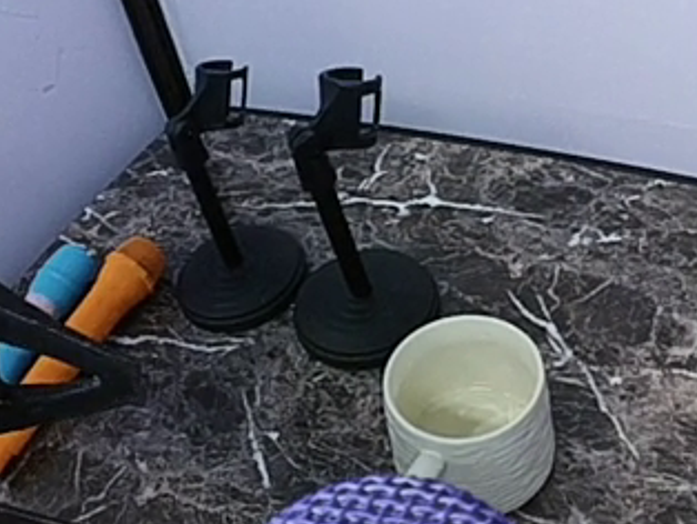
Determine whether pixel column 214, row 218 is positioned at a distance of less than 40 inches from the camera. yes
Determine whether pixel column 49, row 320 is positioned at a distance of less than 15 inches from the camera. yes
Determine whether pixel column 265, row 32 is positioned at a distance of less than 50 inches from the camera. yes
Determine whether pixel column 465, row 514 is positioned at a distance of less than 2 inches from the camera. no
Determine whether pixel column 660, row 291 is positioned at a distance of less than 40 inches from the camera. yes
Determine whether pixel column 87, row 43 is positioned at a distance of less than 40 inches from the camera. yes
